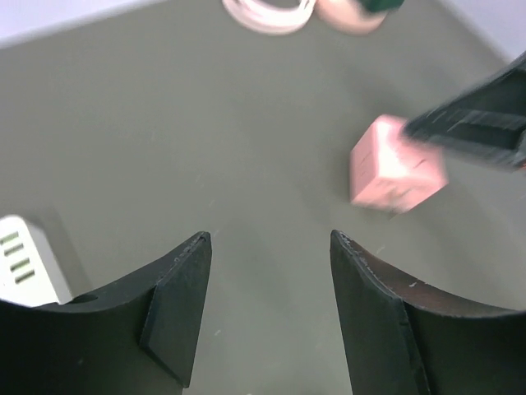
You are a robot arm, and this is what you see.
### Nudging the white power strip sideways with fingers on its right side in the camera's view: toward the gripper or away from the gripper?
Away from the gripper

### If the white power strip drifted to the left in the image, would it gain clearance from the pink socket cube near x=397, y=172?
Yes

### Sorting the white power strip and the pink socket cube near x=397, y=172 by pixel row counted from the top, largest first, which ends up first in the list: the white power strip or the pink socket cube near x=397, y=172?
The white power strip

